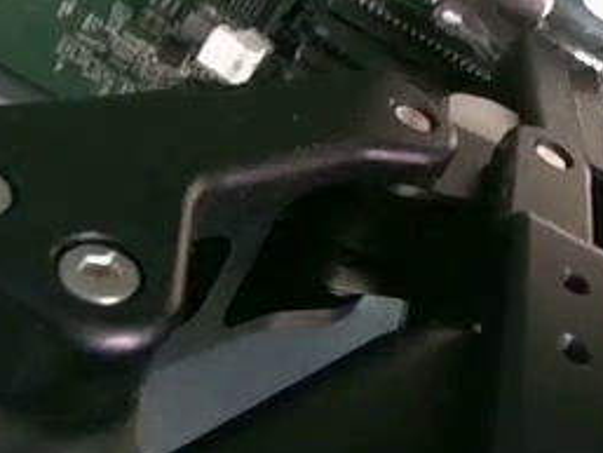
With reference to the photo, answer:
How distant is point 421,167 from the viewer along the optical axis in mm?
106

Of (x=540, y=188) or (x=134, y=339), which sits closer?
(x=134, y=339)

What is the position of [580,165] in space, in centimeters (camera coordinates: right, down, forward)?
(3.6, -0.8, 11.6)

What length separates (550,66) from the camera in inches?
5.61

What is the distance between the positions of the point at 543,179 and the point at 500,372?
0.04 meters

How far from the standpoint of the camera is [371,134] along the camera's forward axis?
10.4 cm

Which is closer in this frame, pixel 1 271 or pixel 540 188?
pixel 1 271

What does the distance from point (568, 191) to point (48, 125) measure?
0.196 ft

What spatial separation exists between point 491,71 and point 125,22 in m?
0.06

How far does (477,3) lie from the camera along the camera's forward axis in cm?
15.1

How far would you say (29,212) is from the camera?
0.254 feet

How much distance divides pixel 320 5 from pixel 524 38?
3.4 centimetres

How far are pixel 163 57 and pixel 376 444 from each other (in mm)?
110

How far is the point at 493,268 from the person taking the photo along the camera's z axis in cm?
9.3

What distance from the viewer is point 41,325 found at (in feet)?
0.23

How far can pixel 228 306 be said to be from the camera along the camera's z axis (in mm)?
106

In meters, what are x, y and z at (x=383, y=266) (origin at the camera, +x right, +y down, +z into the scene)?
(0.010, 0.005, 0.112)

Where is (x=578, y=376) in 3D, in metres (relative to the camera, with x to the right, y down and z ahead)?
(0.024, 0.013, 0.078)

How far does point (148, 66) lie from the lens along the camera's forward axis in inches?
6.72

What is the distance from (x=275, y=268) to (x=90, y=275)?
37 mm
